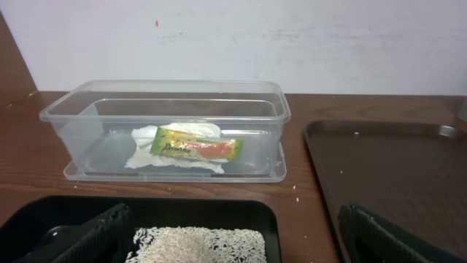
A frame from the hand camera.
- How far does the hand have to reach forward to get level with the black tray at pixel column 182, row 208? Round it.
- The black tray at pixel column 182, row 208 is 5 inches ahead.
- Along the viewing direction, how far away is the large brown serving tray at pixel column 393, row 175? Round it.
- 14 inches from the camera.
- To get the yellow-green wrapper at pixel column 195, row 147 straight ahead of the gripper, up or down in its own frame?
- In the tool frame, pointing straight at the yellow-green wrapper at pixel column 195, row 147 requires the gripper to move down.
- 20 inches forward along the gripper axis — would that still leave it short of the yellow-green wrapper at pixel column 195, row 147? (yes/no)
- no
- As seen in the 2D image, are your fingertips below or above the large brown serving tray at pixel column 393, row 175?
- In the 2D image, the fingertips are below the large brown serving tray at pixel column 393, row 175.
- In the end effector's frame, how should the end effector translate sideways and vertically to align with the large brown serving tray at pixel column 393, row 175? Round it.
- Go 9 inches right and 5 inches down.
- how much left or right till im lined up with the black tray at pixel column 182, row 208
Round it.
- I'd say 2 inches left.
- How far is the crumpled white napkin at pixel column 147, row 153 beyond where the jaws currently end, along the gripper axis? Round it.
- 8 inches ahead.
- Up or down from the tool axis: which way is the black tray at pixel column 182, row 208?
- In the tool frame, pointing straight at the black tray at pixel column 182, row 208 requires the gripper to move down.
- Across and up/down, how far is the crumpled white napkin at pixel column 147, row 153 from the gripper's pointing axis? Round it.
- Move the gripper 5 inches left and 4 inches down.
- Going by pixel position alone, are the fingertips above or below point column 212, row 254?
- The fingertips appear above point column 212, row 254 in the picture.
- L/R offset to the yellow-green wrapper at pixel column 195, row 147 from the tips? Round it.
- Something like 2 inches left.
